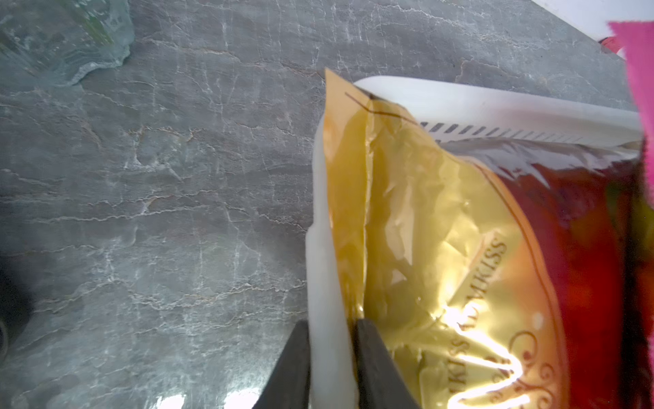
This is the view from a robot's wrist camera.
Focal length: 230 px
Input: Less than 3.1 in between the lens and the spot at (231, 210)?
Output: No.
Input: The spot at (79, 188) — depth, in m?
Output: 0.151 m.
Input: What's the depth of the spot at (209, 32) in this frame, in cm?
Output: 18.6 cm.
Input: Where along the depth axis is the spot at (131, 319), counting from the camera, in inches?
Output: 6.0 in.
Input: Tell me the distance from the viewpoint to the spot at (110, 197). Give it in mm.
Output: 156 mm.
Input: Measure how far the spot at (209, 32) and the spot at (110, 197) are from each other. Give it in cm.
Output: 13.9 cm.
